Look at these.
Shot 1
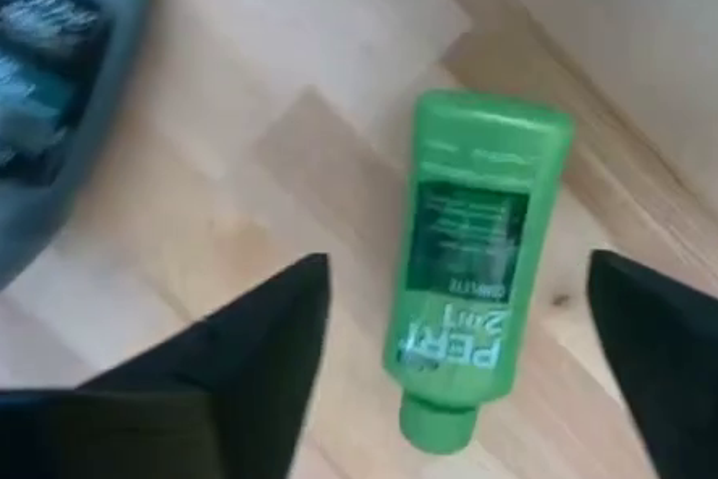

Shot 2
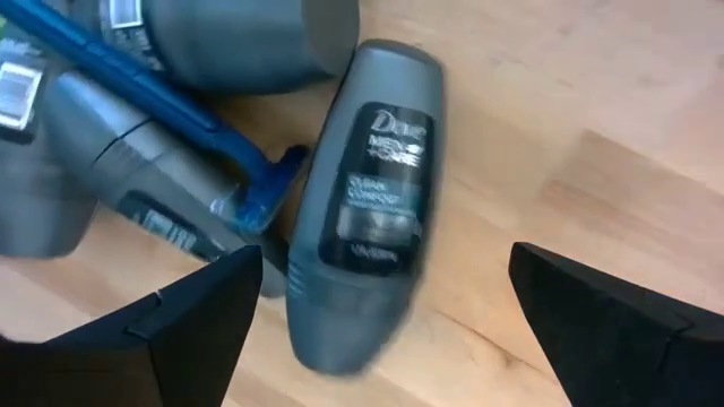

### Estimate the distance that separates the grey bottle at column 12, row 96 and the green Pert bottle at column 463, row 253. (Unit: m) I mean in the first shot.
0.114 m

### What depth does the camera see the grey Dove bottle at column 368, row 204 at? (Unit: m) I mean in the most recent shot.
0.112 m

